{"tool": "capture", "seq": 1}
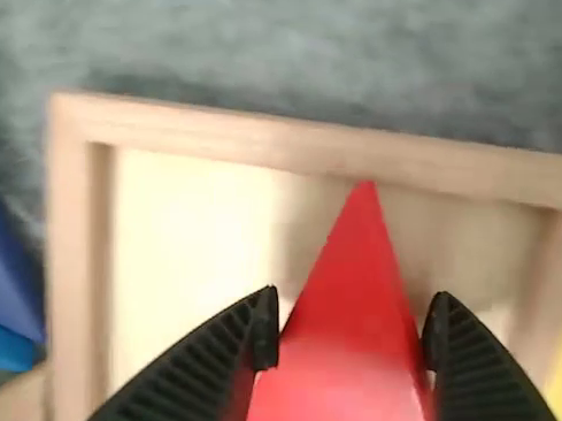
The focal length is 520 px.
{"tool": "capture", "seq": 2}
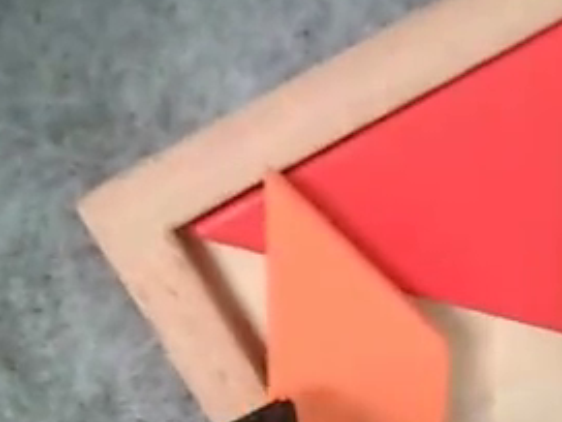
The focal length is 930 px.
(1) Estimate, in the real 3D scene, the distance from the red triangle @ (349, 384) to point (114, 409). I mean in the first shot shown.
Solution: 2.3 inches
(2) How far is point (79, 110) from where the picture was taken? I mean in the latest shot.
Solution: 5.7 inches
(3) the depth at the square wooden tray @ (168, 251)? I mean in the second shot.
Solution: 5.5 inches
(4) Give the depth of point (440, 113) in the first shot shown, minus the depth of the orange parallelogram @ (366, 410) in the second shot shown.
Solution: -0.8 inches
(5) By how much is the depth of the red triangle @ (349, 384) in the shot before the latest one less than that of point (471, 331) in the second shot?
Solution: 1.0 inches
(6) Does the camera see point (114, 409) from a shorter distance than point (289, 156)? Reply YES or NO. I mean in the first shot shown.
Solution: YES
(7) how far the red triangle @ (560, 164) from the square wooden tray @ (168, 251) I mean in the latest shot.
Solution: 2.4 inches
